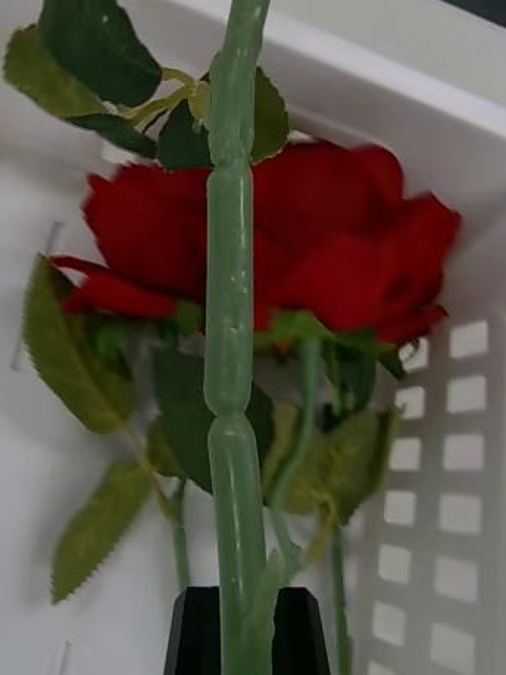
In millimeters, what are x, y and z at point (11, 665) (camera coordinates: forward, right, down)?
(227, -95, 129)

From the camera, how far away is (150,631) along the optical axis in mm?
247

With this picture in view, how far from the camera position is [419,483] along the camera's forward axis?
0.874 ft

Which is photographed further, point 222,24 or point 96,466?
point 96,466

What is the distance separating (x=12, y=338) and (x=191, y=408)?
10.2 cm

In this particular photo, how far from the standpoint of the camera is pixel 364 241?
21.4 centimetres

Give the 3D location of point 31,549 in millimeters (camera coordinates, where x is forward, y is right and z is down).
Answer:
(238, -91, 87)

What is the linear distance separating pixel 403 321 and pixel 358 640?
0.15m

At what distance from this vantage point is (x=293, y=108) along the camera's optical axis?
230 mm

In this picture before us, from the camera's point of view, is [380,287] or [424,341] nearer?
[380,287]

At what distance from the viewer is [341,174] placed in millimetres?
225

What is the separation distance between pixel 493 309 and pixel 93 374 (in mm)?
173

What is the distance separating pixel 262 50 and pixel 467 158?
3.86 inches

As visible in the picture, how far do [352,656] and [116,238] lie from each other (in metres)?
0.21

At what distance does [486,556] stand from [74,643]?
0.548 ft

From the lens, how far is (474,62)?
0.41 m

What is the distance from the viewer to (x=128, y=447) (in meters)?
0.26

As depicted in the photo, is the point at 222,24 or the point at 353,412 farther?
the point at 353,412

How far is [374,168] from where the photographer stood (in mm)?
233

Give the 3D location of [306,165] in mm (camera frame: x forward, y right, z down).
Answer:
(224, 21, -67)

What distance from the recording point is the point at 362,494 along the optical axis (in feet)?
0.80
